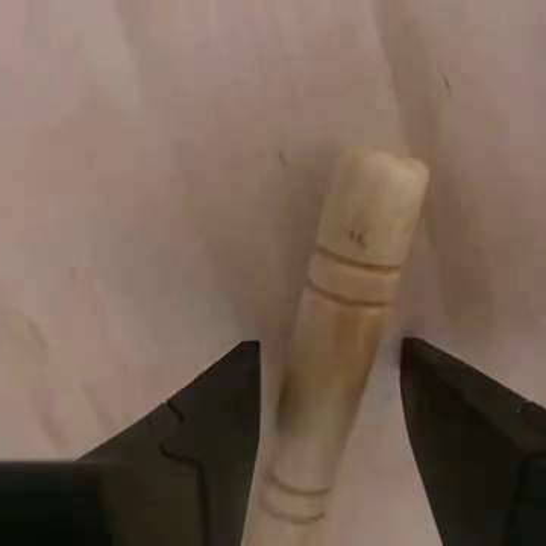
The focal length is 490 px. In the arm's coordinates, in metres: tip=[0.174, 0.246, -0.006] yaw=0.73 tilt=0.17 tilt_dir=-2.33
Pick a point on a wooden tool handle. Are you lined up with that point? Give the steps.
Wooden tool handle: pixel (340, 319)
Where the gripper would land: (334, 360)
Gap right in the picture ~ 0.001 m
Gap up in the picture ~ 0.018 m
Picture right, in the arm's axes = (cos(yaw), sin(yaw)) = (cos(0.73), sin(0.73)) = (0.745, 0.667)
Picture up, in the arm's axes = (-sin(yaw), cos(yaw)) = (-0.667, 0.745)
Move = gap right * picture right + gap up * picture up = 0.001 * (0.745, 0.667) + 0.018 * (-0.667, 0.745) = (-0.011, 0.014) m
Target = tip + move = (0.174, 0.246) + (-0.011, 0.014) = (0.163, 0.260) m
Length of the move = sqrt((-0.011)**2 + 0.014**2) = 0.018 m
Lined up (within 0.02 m)? 0.018 < 0.02, so yes
